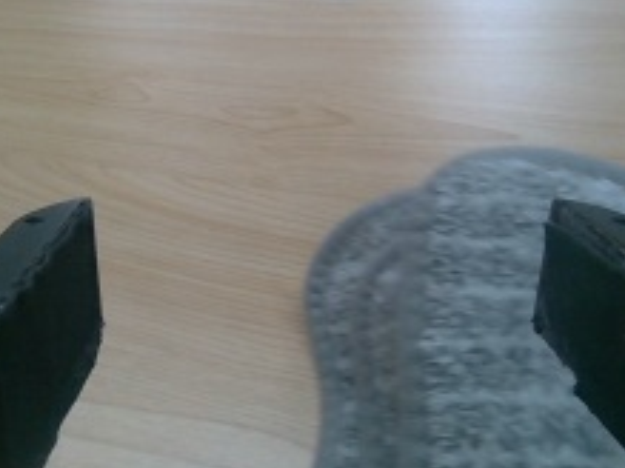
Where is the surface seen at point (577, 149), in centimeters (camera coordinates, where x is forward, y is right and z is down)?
(26.2, 10.9, -3.5)

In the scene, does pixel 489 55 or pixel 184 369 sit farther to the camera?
pixel 489 55

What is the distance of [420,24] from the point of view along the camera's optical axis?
0.328 metres

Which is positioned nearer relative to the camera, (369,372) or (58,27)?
(369,372)

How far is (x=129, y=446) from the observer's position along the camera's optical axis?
0.186m

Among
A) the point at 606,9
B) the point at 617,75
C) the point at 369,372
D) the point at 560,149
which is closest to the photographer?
the point at 369,372

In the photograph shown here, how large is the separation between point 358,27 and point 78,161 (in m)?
0.162

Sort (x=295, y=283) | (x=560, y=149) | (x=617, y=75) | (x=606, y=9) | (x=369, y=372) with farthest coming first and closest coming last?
1. (x=606, y=9)
2. (x=617, y=75)
3. (x=560, y=149)
4. (x=295, y=283)
5. (x=369, y=372)

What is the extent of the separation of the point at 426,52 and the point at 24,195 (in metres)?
0.202

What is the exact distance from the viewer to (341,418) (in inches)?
7.28

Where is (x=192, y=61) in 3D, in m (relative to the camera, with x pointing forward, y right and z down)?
(0.314, -0.063, -0.090)

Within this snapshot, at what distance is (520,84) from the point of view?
292 mm

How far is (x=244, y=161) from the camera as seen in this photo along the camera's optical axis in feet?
0.868

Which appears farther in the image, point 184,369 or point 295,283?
point 295,283

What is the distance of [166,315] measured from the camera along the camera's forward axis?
21.6cm

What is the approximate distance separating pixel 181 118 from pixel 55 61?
9.3 centimetres

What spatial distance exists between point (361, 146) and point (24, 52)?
0.199 m

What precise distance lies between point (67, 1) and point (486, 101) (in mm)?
255

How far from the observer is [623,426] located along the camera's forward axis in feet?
0.279

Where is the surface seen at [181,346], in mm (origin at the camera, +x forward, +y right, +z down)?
(208, -44, 38)

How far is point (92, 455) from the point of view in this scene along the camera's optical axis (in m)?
0.185

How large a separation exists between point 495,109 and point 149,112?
0.159m

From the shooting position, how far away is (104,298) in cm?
22.1
